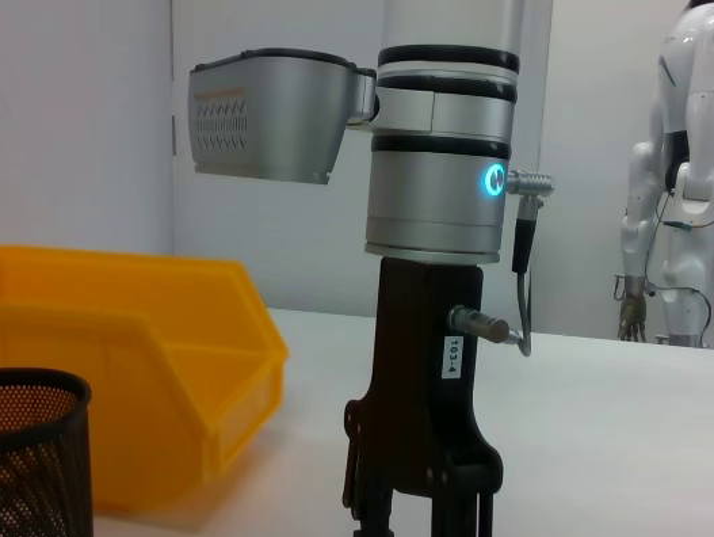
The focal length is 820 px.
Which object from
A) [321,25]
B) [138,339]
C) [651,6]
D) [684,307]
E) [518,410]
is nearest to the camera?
[138,339]

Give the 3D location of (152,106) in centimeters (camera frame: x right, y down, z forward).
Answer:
(-21.3, -16.9, 86.0)

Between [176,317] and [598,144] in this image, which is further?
[598,144]

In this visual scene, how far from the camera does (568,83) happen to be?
8.519ft

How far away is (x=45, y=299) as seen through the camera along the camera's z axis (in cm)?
57.6

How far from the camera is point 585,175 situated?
2.63 m

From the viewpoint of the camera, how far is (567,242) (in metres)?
2.69

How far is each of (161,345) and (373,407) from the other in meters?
0.15

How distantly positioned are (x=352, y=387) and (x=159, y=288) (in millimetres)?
188

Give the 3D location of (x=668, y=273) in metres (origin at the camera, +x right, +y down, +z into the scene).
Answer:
(0.705, 0.011, 1.903)

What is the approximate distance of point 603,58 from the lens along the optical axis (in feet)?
8.38

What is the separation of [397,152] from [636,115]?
8.055ft

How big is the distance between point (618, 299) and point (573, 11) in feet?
2.91

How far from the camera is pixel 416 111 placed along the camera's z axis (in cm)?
28.4

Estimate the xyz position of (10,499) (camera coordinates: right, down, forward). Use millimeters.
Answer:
(-136, 91, 322)

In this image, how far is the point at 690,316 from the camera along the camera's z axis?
74.15 inches

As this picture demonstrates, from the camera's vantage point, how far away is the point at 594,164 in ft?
8.60

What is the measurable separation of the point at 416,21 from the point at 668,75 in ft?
6.17

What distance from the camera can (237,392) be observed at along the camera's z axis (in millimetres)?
477

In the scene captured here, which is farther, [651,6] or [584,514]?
[651,6]

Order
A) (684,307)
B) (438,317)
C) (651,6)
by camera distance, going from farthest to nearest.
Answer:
(651,6), (684,307), (438,317)

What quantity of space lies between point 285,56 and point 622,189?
249.5 cm

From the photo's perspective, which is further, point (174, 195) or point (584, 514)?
point (174, 195)
